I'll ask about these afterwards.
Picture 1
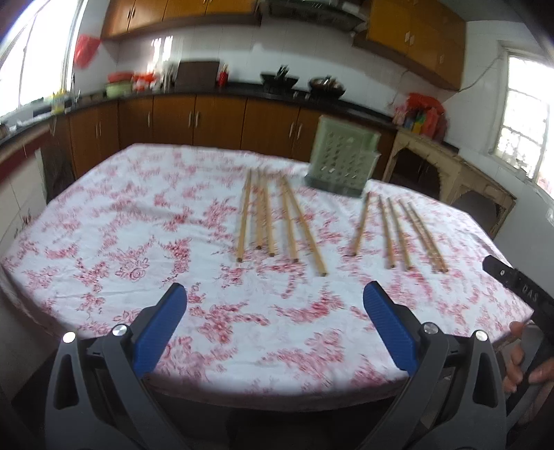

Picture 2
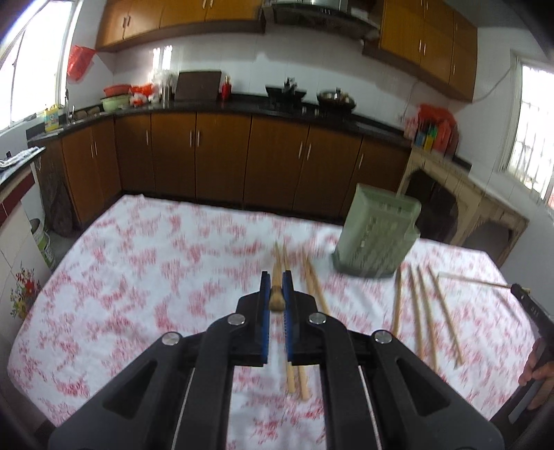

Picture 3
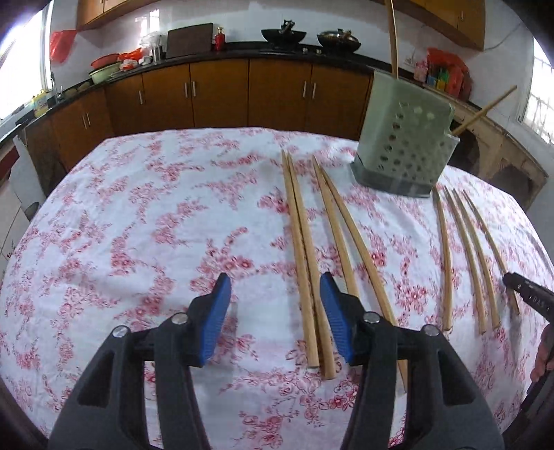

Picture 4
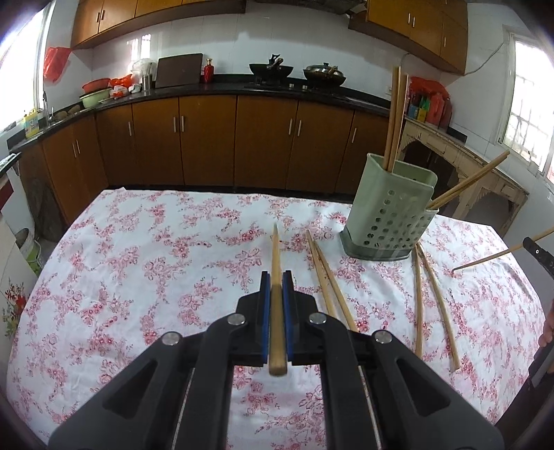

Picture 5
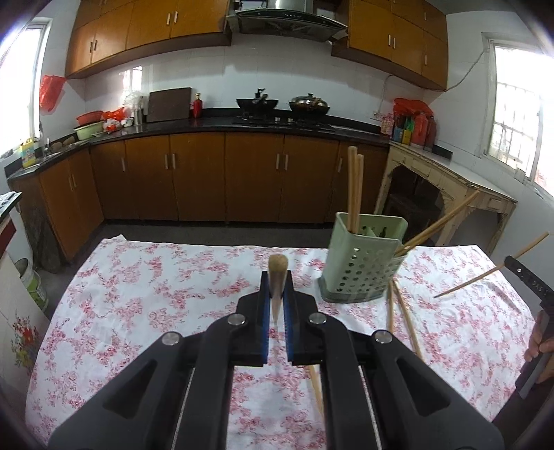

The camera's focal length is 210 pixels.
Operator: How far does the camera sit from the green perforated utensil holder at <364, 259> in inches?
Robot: 11.3 inches.
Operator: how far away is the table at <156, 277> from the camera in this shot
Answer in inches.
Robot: 13.4 inches.
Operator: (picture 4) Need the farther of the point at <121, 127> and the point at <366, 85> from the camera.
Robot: The point at <366, 85>.
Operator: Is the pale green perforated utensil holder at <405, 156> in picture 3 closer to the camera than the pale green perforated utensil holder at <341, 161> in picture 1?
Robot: Yes.
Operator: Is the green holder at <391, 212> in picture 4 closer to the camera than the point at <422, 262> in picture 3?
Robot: No.
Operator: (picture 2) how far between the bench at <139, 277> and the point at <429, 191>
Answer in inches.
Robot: 76.0 inches.
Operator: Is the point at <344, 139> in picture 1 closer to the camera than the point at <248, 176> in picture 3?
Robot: No.
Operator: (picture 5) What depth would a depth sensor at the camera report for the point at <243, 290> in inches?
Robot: 13.6 inches.
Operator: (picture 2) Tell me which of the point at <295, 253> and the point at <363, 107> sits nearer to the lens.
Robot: The point at <295, 253>.
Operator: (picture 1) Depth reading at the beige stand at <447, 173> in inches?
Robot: 31.9 inches.
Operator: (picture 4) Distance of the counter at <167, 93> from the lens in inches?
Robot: 41.0 inches.
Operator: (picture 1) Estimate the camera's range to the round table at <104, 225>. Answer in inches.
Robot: 9.0 inches.
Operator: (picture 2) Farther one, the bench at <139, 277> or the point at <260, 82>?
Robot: The point at <260, 82>.
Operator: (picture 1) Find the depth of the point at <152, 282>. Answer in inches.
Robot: 7.3 inches.
